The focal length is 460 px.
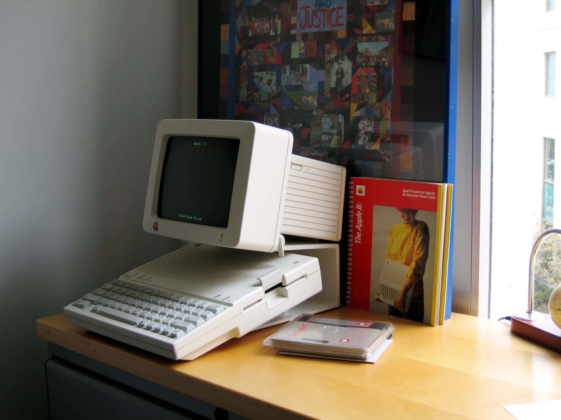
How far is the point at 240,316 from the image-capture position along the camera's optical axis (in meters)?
0.87

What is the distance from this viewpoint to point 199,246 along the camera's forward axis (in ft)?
3.89

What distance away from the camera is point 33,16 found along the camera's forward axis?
1.12 metres

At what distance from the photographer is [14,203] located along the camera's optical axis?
1118 mm

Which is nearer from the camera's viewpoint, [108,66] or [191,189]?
[191,189]

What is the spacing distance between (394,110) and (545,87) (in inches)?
13.3

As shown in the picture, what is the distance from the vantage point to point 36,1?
1.12 meters

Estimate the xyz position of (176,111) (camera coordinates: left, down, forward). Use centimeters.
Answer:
(34, -33, 151)

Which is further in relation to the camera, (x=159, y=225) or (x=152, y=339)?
(x=159, y=225)

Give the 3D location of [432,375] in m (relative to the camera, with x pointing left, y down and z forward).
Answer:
(-0.26, 0.28, 0.78)

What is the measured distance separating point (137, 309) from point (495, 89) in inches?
38.4

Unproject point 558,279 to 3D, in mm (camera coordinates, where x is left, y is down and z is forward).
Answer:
(-651, 164, 1072)

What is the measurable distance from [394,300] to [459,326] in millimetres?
150

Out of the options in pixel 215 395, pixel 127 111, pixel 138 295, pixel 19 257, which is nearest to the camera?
pixel 215 395

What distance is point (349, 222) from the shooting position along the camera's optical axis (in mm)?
1173

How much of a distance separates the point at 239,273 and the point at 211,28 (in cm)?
86

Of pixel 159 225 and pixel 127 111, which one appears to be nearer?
pixel 159 225

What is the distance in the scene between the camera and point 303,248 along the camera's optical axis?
110 cm

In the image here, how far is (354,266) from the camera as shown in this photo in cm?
116

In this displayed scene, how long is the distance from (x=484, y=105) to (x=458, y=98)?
0.07m

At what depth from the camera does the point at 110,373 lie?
920 mm

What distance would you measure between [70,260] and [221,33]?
811 mm

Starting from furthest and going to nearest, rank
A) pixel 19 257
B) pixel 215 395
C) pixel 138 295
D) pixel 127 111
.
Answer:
pixel 127 111, pixel 19 257, pixel 138 295, pixel 215 395
